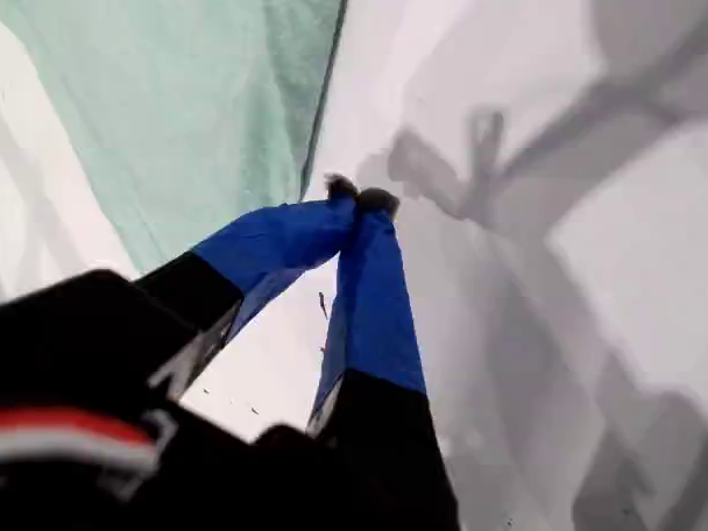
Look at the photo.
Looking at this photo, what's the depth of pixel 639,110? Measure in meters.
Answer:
0.131 meters
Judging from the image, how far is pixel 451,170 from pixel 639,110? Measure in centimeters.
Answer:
5.2 centimeters
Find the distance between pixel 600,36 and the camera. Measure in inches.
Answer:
5.2 inches
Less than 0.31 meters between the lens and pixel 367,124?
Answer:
yes
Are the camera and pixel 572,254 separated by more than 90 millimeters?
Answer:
yes
